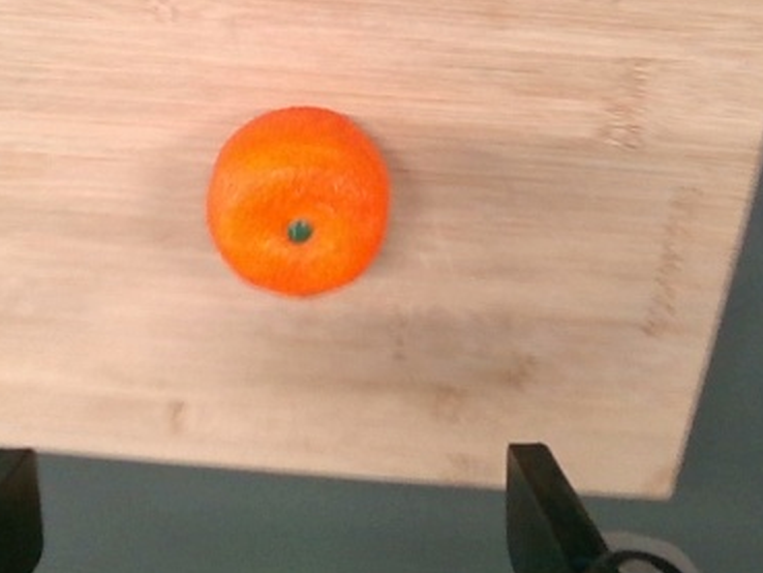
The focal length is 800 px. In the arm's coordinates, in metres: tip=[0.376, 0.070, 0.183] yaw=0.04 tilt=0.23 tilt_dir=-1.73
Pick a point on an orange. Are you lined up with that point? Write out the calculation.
Orange: pixel (296, 201)
Spot straight below the gripper: (311, 267)
Error right in the picture ≈ -0.005 m
Error up in the picture ≈ 0.024 m
Picture right, in the arm's axes = (cos(yaw), sin(yaw)) = (cos(0.04), sin(0.04)) = (0.999, 0.040)
Picture up, in the arm's axes = (-sin(yaw), cos(yaw)) = (-0.040, 0.999)
Move = error right × picture right + error up × picture up = -0.005 × (0.999, 0.040) + 0.024 × (-0.040, 0.999) = (-0.006, 0.024) m
Target = tip + move = (0.376, 0.070) + (-0.006, 0.024) = (0.370, 0.094) m
Length of the move = √((-0.006)² + 0.024²) = 0.025 m
Lined up (within 0.02 m)? 0.025 ≥ 0.02, so no
